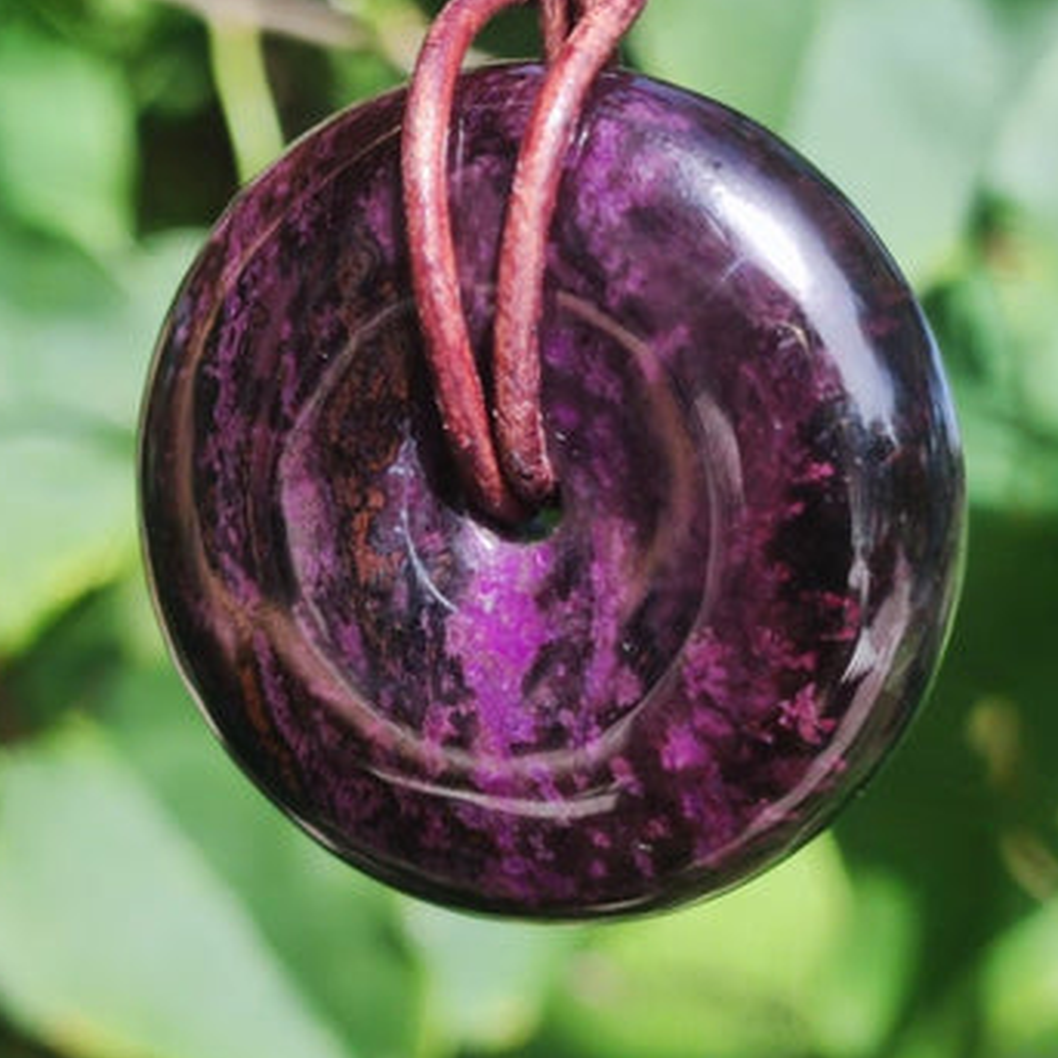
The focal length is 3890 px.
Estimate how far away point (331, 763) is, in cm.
20.1
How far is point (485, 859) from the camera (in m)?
0.199
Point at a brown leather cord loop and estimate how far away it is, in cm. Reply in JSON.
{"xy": [439, 229], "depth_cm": 19.1}
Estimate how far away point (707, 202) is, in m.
0.195
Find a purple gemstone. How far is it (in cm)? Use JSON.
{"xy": [643, 559], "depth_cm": 19.5}
